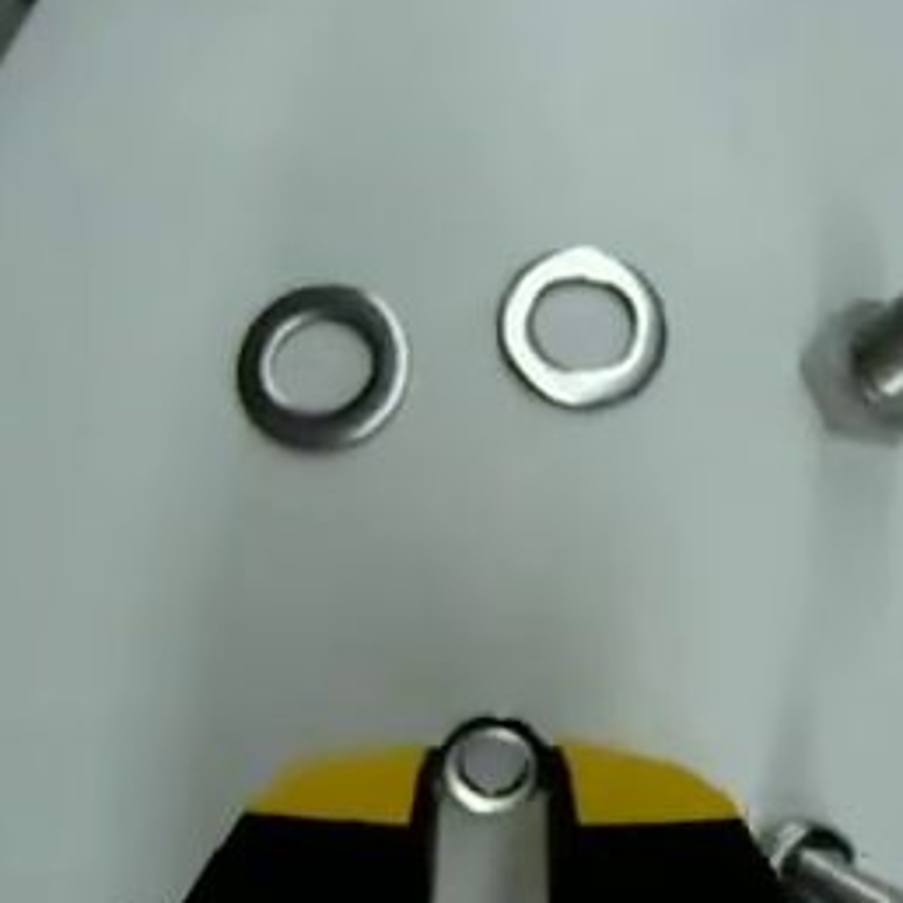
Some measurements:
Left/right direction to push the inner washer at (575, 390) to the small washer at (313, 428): left.
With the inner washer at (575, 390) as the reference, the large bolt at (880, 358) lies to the right in the picture.
